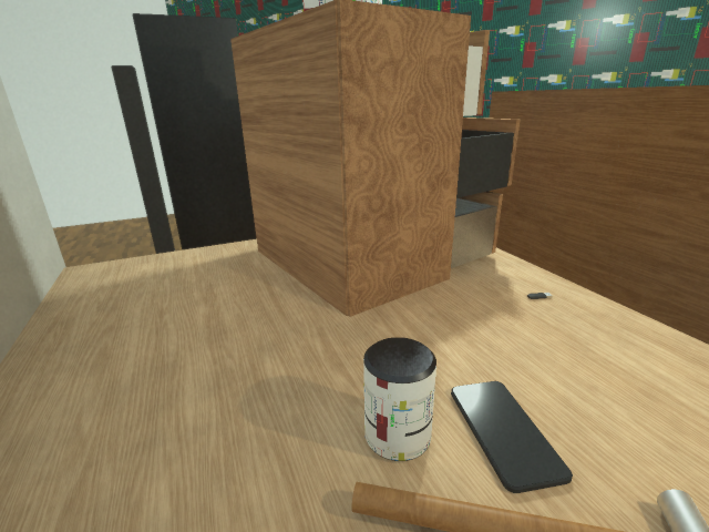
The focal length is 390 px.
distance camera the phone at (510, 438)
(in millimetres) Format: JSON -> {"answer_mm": 427}
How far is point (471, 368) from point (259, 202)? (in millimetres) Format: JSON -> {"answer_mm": 593}
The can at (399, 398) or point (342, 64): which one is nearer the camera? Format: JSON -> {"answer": "can at (399, 398)"}
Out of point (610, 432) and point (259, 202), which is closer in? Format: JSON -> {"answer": "point (610, 432)"}
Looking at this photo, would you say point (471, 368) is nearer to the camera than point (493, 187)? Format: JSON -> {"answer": true}
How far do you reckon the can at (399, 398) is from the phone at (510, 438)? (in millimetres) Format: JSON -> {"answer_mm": 149}
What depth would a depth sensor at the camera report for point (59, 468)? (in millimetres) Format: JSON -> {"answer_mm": 415}
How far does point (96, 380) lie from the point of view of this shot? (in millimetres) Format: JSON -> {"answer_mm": 545}
